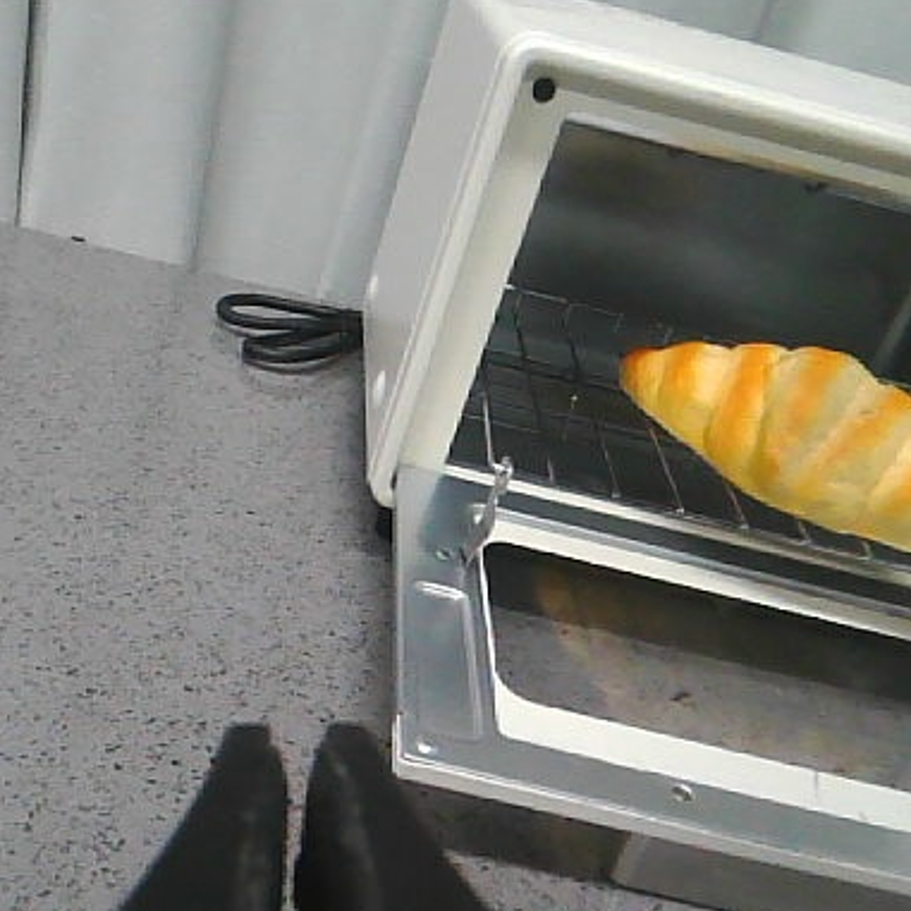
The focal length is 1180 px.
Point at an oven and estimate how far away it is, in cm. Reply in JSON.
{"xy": [457, 261], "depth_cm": 41.2}
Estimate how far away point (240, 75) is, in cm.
65.6
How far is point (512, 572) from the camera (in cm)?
48.4
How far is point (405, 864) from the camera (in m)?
0.085
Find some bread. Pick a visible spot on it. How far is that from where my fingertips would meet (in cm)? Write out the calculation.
Where the fingertips would meet: pixel (298, 810), depth ≈ 11.6 cm
Bread: pixel (840, 448), depth ≈ 40.4 cm
Ahead = object depth − fingertip depth = 40.4 − 11.6 = 28.8 cm
Right of the fingertips ≈ 18.3 cm
Down from the fingertips ≈ -4.2 cm
Straight-line distance = √(ahead² + right² + down²) = √(28.8² + 18.3² + (-4.2)²) = 34.4 cm
